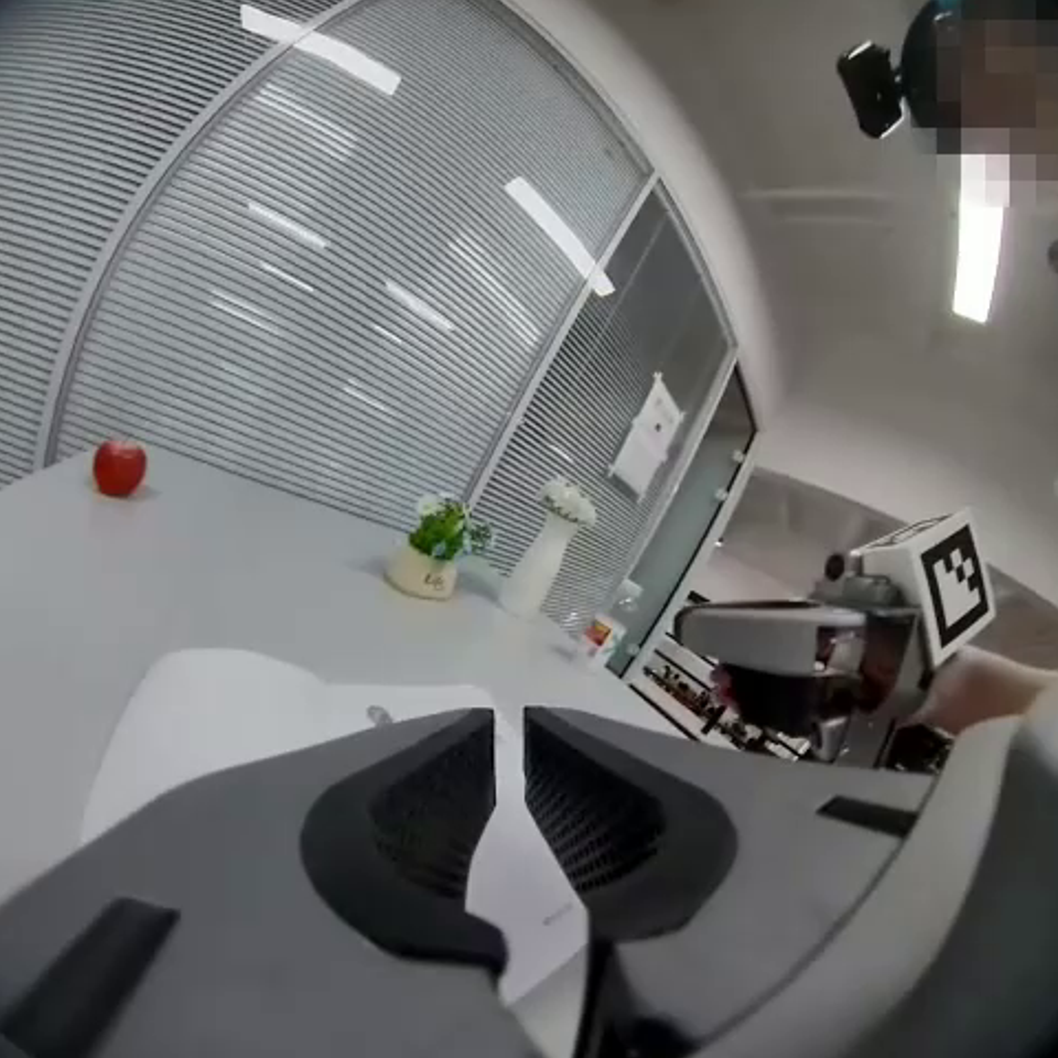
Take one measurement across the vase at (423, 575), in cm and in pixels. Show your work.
Actual size ≈ 12.1 cm
Edge pixels: (388, 562), (452, 586)
Size in pixels = √((452 − 388)² + (586 − 562)²) = 68 px
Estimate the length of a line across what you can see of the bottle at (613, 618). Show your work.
Actual size ≈ 17.8 cm
Edge pixels: (584, 663), (636, 584)
Size in pixels = √((636 − 584)² + (663 − 584)²) = 95 px
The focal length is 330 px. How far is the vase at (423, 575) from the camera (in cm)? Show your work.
Depth = focal length × actual size ÷ size in pixels = 330 × 12.1 ÷ 68 = 58.7 cm
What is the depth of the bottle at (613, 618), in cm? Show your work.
Depth = focal length × actual size ÷ size in pixels = 330 × 17.8 ÷ 95 = 61.8 cm
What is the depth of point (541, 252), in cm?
81.9
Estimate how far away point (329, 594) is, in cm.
42.1
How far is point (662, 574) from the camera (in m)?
2.291
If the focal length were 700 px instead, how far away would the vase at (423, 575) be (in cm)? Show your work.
Depth = focal length × actual size ÷ size in pixels = 700 × 12.1 ÷ 68 = 124.6 cm
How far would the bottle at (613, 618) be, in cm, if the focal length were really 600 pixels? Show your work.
Depth = focal length × actual size ÷ size in pixels = 600 × 17.8 ÷ 95 = 112.4 cm
